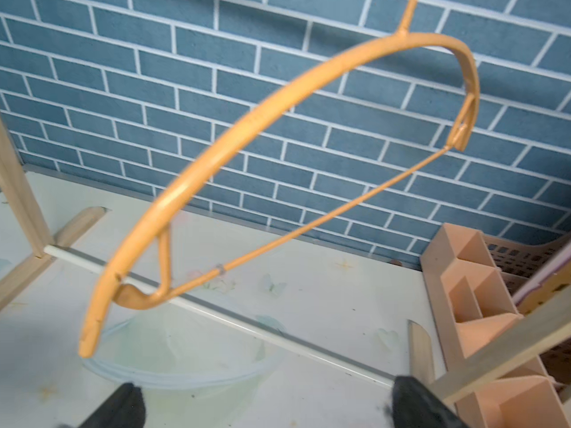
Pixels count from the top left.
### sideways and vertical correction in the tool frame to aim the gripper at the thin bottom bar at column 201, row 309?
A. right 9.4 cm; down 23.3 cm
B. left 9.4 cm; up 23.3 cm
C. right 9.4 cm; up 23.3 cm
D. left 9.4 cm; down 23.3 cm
D

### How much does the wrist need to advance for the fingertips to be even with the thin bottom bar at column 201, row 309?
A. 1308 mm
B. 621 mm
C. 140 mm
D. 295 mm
D

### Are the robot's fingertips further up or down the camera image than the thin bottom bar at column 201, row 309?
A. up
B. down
B

